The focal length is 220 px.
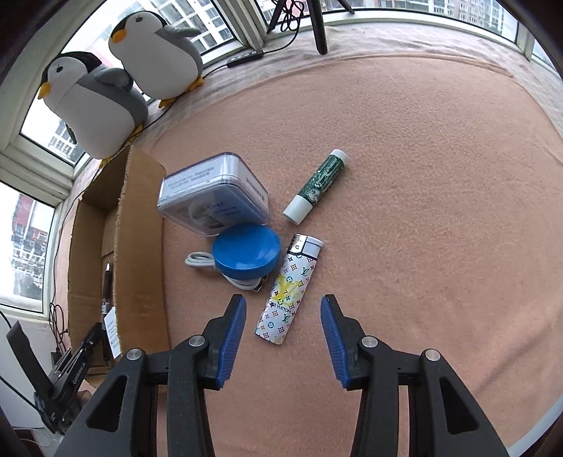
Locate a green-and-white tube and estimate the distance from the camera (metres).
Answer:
(318,184), 0.159 metres

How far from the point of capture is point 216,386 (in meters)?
0.06

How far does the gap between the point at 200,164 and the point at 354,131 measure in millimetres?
143

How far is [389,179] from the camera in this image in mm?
158

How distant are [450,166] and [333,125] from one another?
0.12 meters

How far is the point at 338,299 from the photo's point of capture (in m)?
0.15

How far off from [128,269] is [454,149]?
0.31 metres

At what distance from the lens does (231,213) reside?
157mm

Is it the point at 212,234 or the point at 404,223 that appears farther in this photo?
the point at 212,234

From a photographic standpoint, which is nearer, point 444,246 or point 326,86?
point 444,246

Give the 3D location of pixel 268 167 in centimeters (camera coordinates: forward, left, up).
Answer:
(19.5, 1.3, 7.2)

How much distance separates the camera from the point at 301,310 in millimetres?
154

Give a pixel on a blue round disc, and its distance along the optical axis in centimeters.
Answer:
(246, 251), 15.0 centimeters

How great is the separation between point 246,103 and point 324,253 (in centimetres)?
21.8

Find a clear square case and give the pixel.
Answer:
(214, 195)

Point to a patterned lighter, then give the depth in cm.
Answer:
(290, 291), 14.9 cm

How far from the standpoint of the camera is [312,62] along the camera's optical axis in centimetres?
22.8

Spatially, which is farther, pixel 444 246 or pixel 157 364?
pixel 444 246

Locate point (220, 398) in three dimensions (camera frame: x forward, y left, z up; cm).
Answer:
(15.2, 5.5, -13.8)

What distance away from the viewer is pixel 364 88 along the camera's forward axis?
0.19 meters

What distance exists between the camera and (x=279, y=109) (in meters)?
0.21

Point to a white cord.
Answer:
(200, 262)
